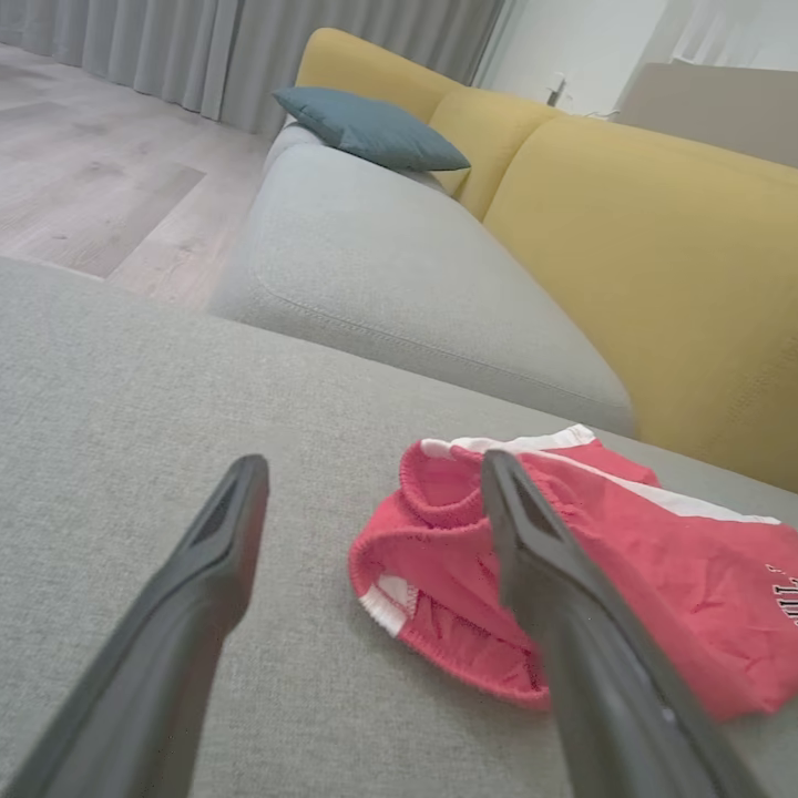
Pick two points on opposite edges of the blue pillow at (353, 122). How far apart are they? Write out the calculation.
Real span: about 65.4 cm
Edges: (275, 92), (467, 166)
Span in the image = sqrt((467 - 275)^2 + (166 - 92)^2) = 206 px
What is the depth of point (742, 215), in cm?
70.4
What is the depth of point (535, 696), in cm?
18.5
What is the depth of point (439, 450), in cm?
25.9
